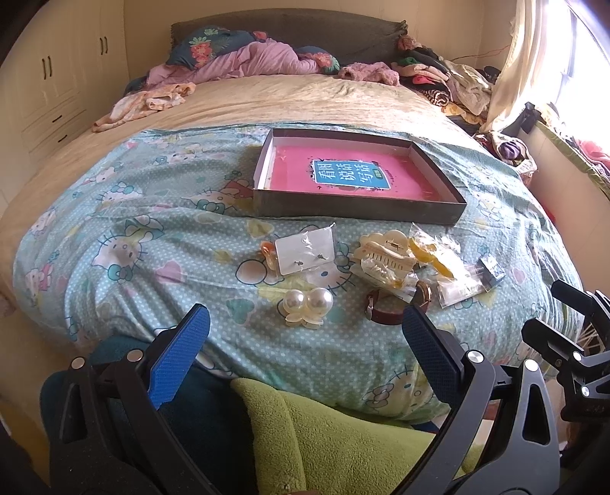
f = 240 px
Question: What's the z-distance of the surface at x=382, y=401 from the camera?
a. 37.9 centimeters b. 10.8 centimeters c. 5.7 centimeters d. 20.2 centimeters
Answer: d. 20.2 centimeters

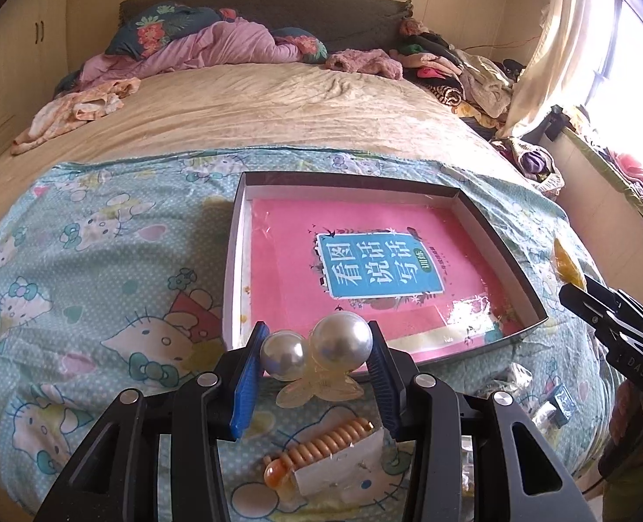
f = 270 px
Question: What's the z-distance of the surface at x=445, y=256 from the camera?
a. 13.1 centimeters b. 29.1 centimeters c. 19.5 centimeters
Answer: b. 29.1 centimeters

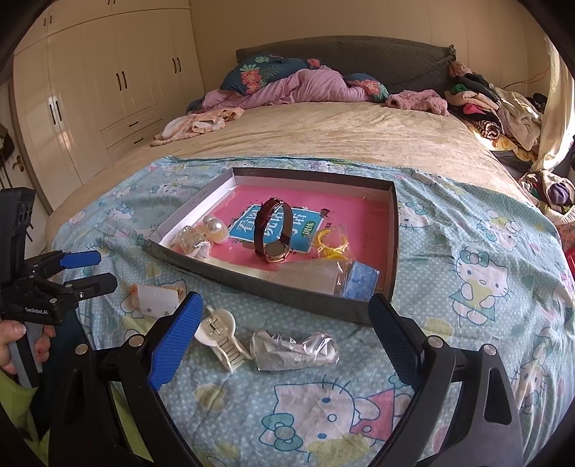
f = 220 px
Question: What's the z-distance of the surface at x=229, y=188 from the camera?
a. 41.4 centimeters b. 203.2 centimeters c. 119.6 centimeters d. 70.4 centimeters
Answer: a. 41.4 centimeters

